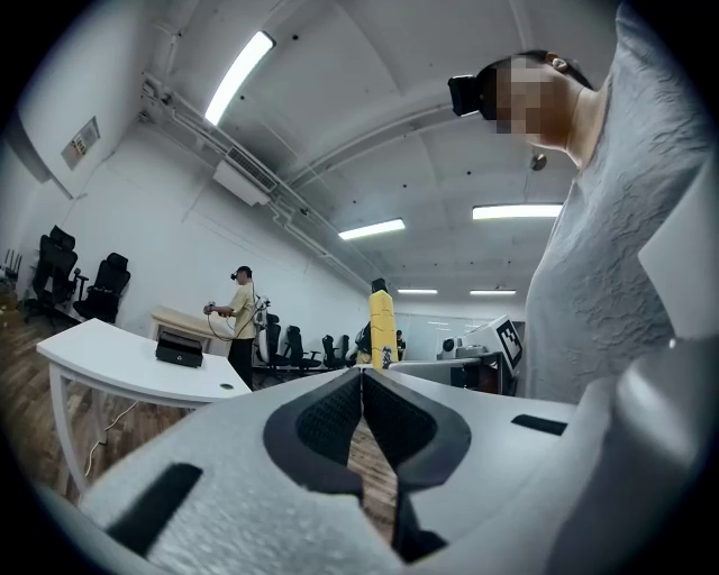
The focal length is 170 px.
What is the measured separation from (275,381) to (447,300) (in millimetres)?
5160

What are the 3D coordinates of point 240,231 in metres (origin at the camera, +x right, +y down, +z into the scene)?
(-2.049, -0.965, 2.485)

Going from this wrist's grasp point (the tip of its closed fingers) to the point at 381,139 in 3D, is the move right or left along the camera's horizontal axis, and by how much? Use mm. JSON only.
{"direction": "right", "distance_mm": 252}

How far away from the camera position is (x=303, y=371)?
325.8 centimetres

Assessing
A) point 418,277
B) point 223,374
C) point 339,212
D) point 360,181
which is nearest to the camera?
point 223,374

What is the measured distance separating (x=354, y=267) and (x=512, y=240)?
3.98 meters

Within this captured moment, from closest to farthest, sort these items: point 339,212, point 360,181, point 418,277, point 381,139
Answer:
point 381,139
point 360,181
point 339,212
point 418,277

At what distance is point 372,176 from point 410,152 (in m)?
0.72

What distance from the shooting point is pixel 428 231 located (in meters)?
3.37

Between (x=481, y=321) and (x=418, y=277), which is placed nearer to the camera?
(x=481, y=321)

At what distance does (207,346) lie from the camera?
2057mm

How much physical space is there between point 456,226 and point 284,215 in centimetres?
319.1

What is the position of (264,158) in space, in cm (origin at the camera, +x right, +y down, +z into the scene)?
(-152.1, -205.1, 209.6)

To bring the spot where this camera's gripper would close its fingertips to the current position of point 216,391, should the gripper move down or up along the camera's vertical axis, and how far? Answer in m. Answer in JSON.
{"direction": "down", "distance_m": 0.364}

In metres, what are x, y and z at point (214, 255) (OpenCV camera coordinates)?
(-2.277, -0.508, 2.137)

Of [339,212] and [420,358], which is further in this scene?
[420,358]

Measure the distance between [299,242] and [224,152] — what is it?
2199mm

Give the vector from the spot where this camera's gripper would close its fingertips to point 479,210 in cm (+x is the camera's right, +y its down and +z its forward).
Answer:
(138.0, -96.5, 154.6)

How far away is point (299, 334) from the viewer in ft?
11.08

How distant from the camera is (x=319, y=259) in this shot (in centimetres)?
400.9

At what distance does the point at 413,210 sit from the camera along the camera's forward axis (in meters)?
2.91

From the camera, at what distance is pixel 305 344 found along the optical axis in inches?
142.74

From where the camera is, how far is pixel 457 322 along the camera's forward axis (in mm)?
4796

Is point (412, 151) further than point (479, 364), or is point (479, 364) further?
point (412, 151)

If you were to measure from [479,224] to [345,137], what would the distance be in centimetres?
273.5

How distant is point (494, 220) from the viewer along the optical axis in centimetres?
253.0

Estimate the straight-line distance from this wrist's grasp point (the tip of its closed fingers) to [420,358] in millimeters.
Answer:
5608
